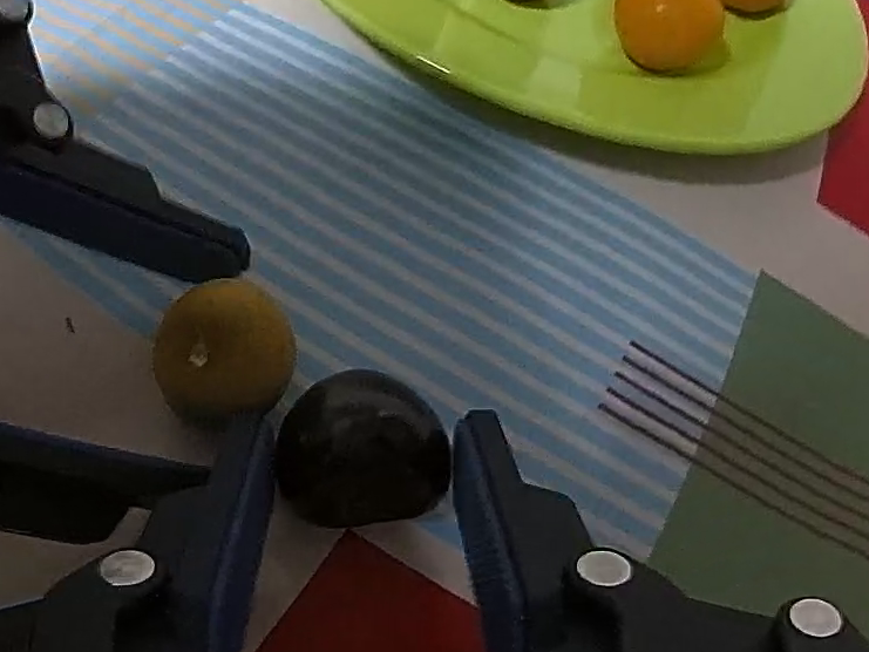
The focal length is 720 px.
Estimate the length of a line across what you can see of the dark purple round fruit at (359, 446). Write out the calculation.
Actual size ~ 2.7 cm
Edge pixels: (347, 371), (373, 525)
Size in pixels = sqrt((373 - 347)**2 + (525 - 371)**2) = 156 px
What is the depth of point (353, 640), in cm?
11.5
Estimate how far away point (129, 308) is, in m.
0.148
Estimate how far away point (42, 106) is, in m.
0.118
